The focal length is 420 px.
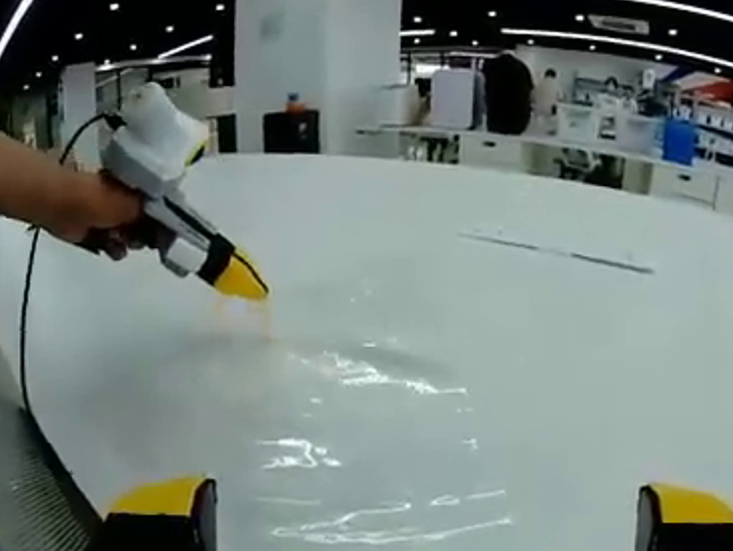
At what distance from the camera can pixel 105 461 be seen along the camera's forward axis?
0.784 feet

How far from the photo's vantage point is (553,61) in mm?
5034

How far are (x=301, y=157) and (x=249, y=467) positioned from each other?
1359mm

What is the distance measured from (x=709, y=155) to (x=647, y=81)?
1.37 m

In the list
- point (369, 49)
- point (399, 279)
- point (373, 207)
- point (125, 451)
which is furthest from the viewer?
point (369, 49)

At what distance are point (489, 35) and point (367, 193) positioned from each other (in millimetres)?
5638

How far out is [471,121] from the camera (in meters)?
2.44

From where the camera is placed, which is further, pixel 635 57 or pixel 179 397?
pixel 635 57

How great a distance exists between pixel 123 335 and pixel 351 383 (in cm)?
26.1

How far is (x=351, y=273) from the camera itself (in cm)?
51.8

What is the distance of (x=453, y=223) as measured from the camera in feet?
2.28

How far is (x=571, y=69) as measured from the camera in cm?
494.9

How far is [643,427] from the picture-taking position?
0.24 m

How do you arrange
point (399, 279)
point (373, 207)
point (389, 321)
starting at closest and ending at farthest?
point (389, 321) → point (399, 279) → point (373, 207)

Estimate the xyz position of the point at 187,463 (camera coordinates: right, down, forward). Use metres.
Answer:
(-0.124, 0.123, 0.245)

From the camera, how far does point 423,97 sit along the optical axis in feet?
8.94

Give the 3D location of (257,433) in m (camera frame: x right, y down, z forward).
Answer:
(-0.078, 0.108, 0.273)

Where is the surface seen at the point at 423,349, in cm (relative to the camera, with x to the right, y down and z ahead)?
(4.9, 6.4, 36.0)

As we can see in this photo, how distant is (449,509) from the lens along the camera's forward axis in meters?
0.21

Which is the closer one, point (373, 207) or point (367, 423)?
point (367, 423)

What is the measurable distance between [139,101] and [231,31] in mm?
3518

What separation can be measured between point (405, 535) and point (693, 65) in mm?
6949

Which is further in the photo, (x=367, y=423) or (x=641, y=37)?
(x=641, y=37)
